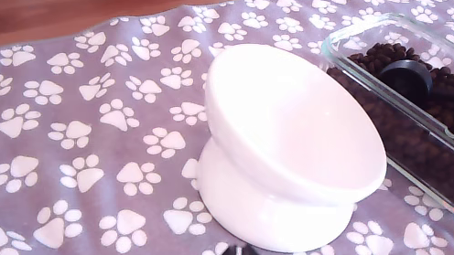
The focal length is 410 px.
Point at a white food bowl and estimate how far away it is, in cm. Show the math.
Location: (295, 154)
Edge pixels: (217, 220), (332, 78)
Size in pixels = sqrt((332 - 217)**2 + (220 - 78)**2) = 183 px
Physical size ~ 13.7 cm
Depth = focal length * physical size / size in pixels = 410 * 13.7 / 183 = 30.7 cm
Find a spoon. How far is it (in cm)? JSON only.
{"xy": [406, 77], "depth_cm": 34.0}
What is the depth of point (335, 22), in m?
0.503
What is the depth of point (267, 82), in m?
0.296
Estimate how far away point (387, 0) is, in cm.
55.9
